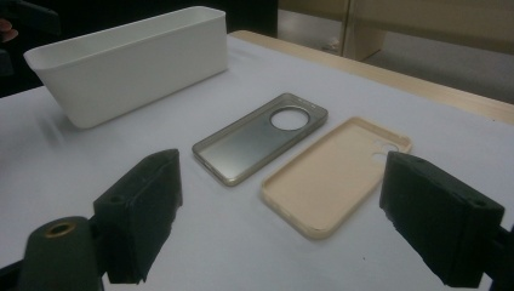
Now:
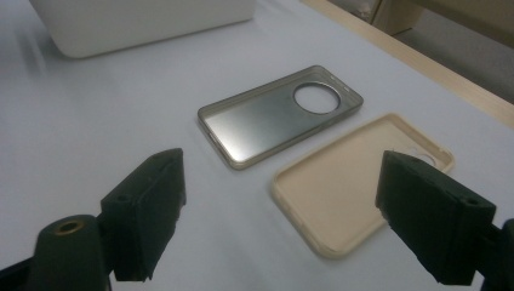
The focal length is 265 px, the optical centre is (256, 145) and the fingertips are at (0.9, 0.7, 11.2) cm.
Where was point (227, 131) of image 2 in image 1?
[218, 158]
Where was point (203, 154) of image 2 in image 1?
[200, 180]
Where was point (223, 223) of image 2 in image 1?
[224, 229]
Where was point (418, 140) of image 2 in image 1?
[381, 133]
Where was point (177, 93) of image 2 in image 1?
[173, 138]
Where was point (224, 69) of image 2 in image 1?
[210, 112]
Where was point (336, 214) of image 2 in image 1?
[319, 202]
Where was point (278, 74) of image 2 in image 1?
[254, 106]
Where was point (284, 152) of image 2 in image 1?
[268, 165]
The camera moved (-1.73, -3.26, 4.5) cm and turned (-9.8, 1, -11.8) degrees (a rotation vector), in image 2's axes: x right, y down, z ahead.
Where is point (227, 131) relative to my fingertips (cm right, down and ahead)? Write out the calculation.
In image 1: (218, 158)
Lens distortion: small
Corrected for the turn = (218, 158) rotated by (9.8, -1, 11.8) degrees = (216, 104)
Shift in y = 104 - 131 = -27 px
Pixels from centre = 104 - 145 = -41 px
Depth = (focal length × move down - pixels from centre × move ahead) / shift = (265 × (-3.26) - (-41) × 4.5) / (-27) = (-863.9 - (-184.5)) / (-27) = -679.4 / (-27) = 25.2 cm
Right of the camera = (x - centre x) × depth / focal length = (227 - 256) × 25.2 / 265 = -2.8 cm
Down from the camera = (y - centre y) × depth / focal length = (131 - 145) × 25.2 / 265 = -1.3 cm
Offset = (right, down, depth) - fingertips = (-2.8, -1.3, 25.2) - (0.9, 0.7, 11.2) = (-3.7, -2.0, 14.0) cm
Between the fingers? no
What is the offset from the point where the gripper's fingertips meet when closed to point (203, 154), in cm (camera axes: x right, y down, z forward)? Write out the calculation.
In image 1: (200, 180)
Lens distortion: small
Corrected for the turn = (200, 180) rotated by (9.8, -1, 11.8) degrees = (194, 122)
Shift in y = 122 - 154 = -32 px
Pixels from centre = 122 - 145 = -23 px
Depth = (focal length × move down - pixels from centre × move ahead) / shift = (265 × (-3.26) - (-23) × 4.5) / (-32) = (-863.9 - (-103.5)) / (-32) = -760.4 / (-32) = 23.8 cm
Right of the camera = (x - centre x) × depth / focal length = (203 - 256) × 23.8 / 265 = -4.8 cm
Down from the camera = (y - centre y) × depth / focal length = (154 - 145) × 23.8 / 265 = 0.8 cm
Offset = (right, down, depth) - fingertips = (-4.8, 0.8, 23.8) - (0.9, 0.7, 11.2) = (-5.7, 0.1, 12.6) cm
Between the fingers? no
